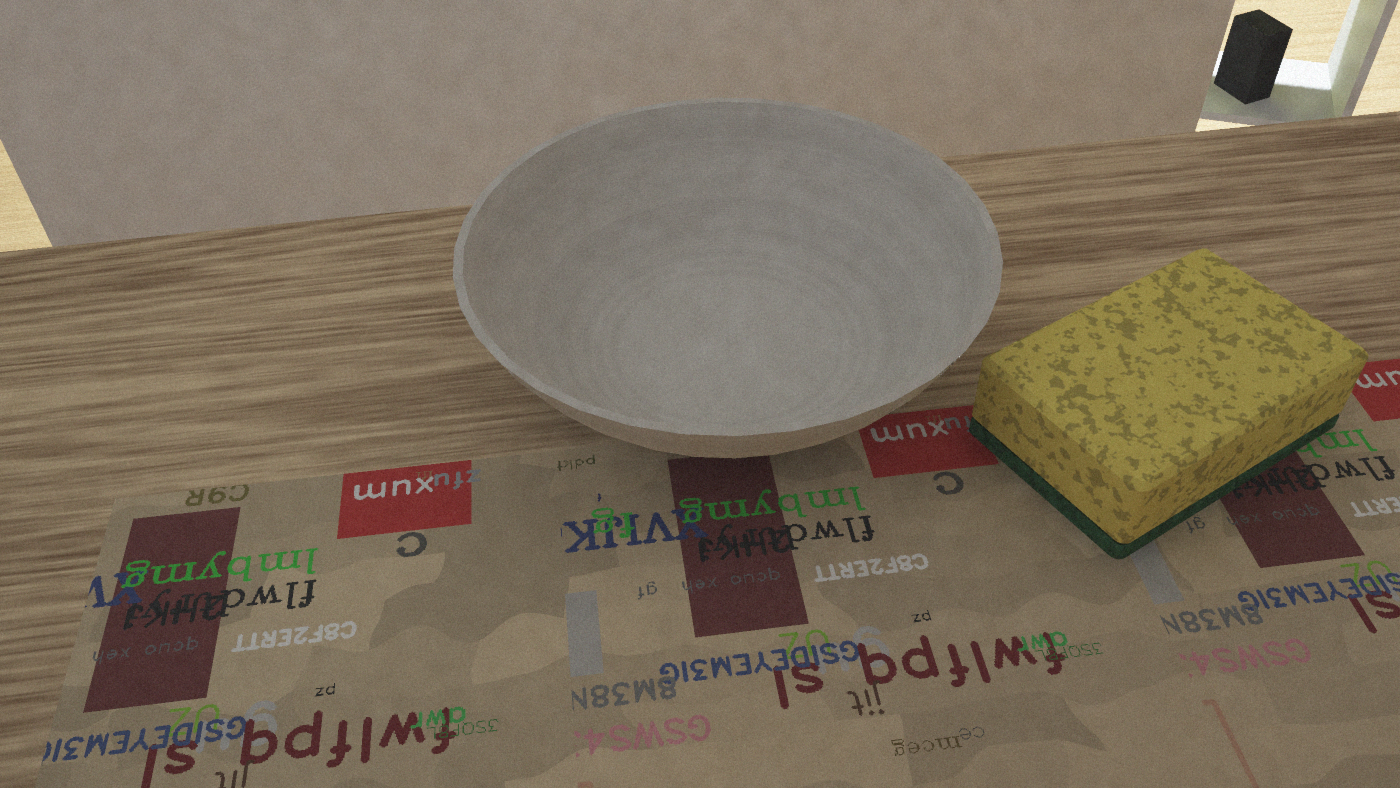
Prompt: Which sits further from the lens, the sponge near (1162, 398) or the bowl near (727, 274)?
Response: The bowl

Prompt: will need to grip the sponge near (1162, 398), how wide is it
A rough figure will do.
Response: Approximately 69mm

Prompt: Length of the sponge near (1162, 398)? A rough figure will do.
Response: Approximately 102mm

